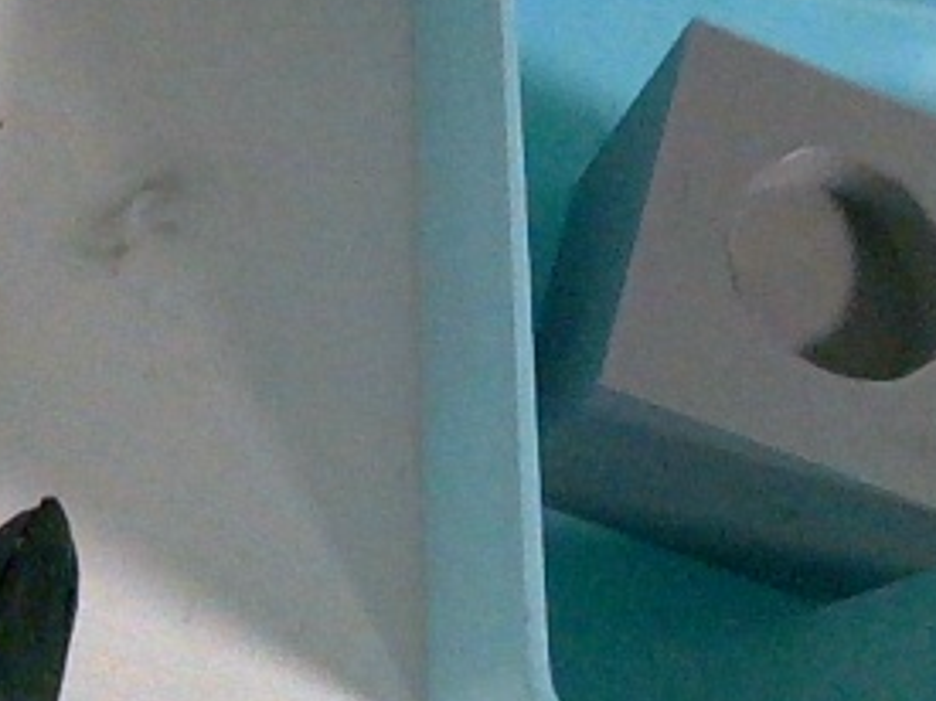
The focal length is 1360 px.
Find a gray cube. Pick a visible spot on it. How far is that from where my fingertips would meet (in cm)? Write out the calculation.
Where the fingertips would meet: at (608, 524), depth ~ 10.2 cm
Gray cube: at (787, 338), depth ~ 27.0 cm
Ahead = object depth - fingertip depth = 27.0 - 10.2 = 16.8 cm
Right of the fingertips ~ 5.0 cm
Down from the fingertips ~ -0.1 cm
Straight-line distance = sqrt(ahead**2 + right**2 + down**2) = sqrt(16.8**2 + 5.0**2 + (-0.1)**2) = 17.5 cm
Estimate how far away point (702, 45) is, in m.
0.290
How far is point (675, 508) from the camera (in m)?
0.298
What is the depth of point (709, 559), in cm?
32.5
